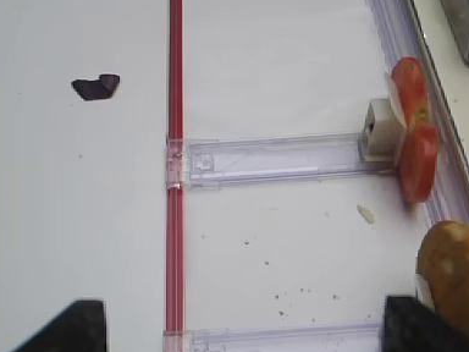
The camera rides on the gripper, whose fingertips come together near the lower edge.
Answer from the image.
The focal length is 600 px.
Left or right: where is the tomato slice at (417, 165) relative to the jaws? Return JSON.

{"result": "right"}

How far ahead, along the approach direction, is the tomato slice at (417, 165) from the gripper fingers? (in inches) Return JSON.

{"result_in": 9.1}

